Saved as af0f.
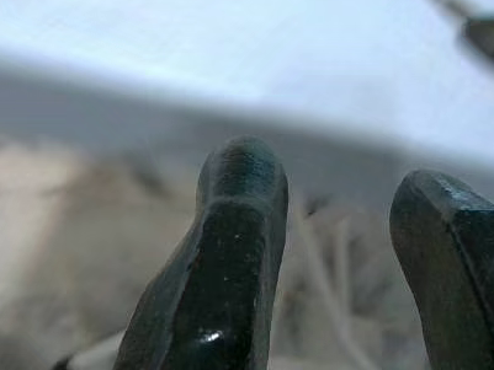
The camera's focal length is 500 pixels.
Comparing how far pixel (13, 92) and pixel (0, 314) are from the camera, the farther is pixel (0, 314).
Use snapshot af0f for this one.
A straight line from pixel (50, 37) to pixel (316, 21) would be 4.3 inches long.
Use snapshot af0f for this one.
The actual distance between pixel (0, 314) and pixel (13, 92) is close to 31.4 inches.
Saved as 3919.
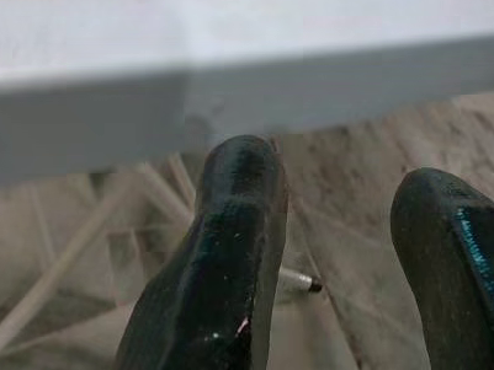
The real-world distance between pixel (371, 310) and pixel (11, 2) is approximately 34.9 inches.
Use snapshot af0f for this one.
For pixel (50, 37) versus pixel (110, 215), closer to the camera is pixel (50, 37).
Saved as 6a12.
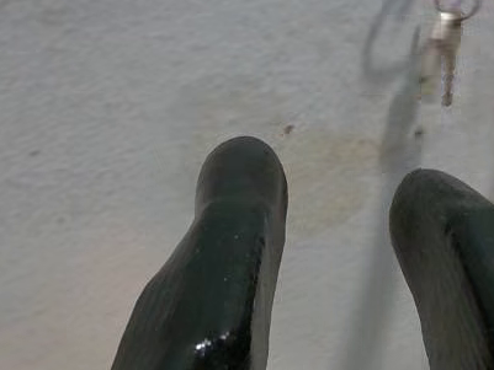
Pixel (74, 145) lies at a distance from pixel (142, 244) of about 1.9 inches.
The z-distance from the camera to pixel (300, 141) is 7.8 inches.
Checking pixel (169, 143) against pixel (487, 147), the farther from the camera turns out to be pixel (487, 147).
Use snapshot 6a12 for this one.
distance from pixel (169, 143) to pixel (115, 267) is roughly 2.1 inches
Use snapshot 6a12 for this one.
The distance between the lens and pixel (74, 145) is 6.8 inches.
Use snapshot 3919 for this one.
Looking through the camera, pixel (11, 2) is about 6.4 inches away.
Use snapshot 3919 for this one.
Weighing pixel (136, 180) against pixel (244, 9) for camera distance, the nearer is pixel (244, 9).
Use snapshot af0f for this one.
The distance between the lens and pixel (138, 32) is 7.7 inches.
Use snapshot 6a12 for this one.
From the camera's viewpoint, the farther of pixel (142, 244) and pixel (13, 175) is pixel (142, 244).
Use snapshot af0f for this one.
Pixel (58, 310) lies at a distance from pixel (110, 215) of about 7.3 inches.
